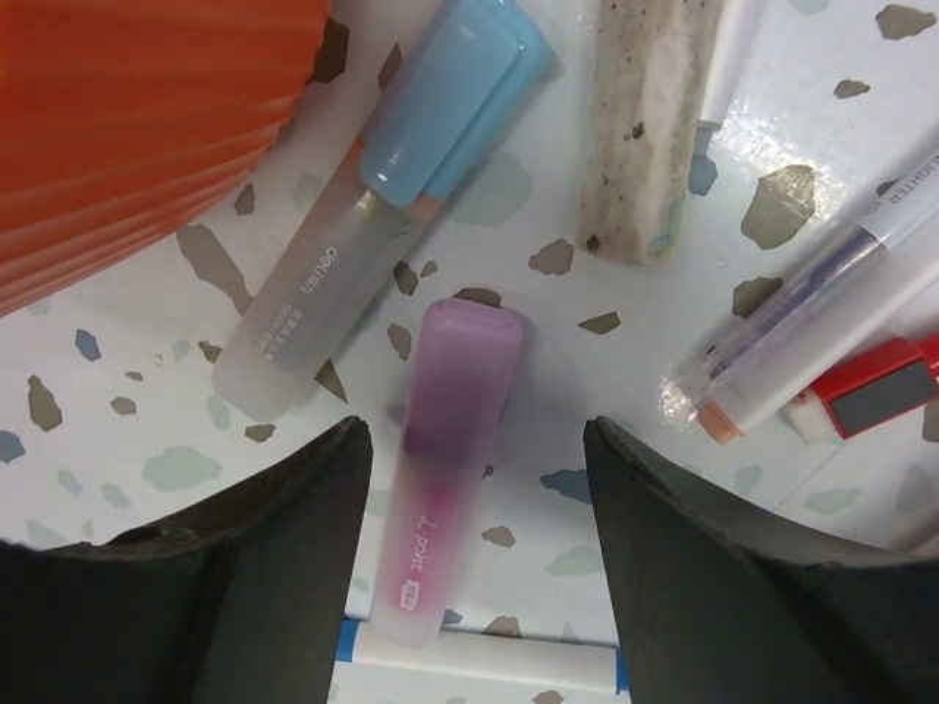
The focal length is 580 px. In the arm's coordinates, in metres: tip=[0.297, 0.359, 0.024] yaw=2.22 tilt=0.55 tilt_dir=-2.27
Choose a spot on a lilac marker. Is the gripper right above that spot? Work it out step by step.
Lilac marker: pixel (471, 341)
Where the gripper would land: (475, 430)
Offset right in the picture ≈ 0.001 m
Offset up in the picture ≈ 0.027 m
Picture right, in the arm's axes = (cos(yaw), sin(yaw)) = (cos(2.22), sin(2.22)) = (-0.605, 0.797)
Picture up, in the arm's axes = (-sin(yaw), cos(yaw)) = (-0.797, -0.605)
Move = offset right * picture right + offset up * picture up = 0.001 * (-0.605, 0.797) + 0.027 * (-0.797, -0.605) = (-0.022, -0.016) m
New position = tip + move = (0.297, 0.359) + (-0.022, -0.016) = (0.275, 0.343) m
Distance to move = sqrt((-0.022)^2 + (-0.016)^2) = 0.027 m
Lined up (within 0.02 m)? 0.027 >= 0.02, so no
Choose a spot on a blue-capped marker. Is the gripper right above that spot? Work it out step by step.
Blue-capped marker: pixel (477, 62)
Where the gripper would land: (475, 430)
Offset right in the picture ≈ 0.002 m
Offset up in the picture ≈ 0.084 m
Picture right, in the arm's axes = (cos(yaw), sin(yaw)) = (cos(2.22), sin(2.22)) = (-0.605, 0.797)
Picture up, in the arm's axes = (-sin(yaw), cos(yaw)) = (-0.797, -0.605)
Move = offset right * picture right + offset up * picture up = 0.002 * (-0.605, 0.797) + 0.084 * (-0.797, -0.605) = (-0.068, -0.049) m
New position = tip + move = (0.297, 0.359) + (-0.068, -0.049) = (0.229, 0.310) m
Distance to move = sqrt((-0.068)^2 + (-0.049)^2) = 0.084 m
Lined up (within 0.02 m)? 0.084 >= 0.02, so no
